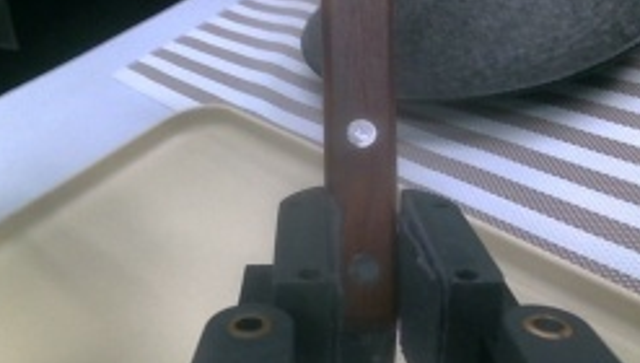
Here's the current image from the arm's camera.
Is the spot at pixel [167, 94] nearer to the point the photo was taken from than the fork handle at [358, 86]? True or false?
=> False.
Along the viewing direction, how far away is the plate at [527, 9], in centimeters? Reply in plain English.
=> In this image, the depth of the plate at [527, 9] is roughly 34.1 cm.
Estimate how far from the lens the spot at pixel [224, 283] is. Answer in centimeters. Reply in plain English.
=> In this image, the depth of the spot at pixel [224, 283] is roughly 23.4 cm.
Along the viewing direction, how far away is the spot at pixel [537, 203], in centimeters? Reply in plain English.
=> The z-distance from the camera to the spot at pixel [537, 203] is 22.9 cm.
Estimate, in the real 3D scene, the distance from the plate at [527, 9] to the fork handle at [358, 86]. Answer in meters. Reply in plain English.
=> The 3D distance between the plate at [527, 9] and the fork handle at [358, 86] comes to 0.289 m.
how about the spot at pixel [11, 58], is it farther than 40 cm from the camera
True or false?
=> True.
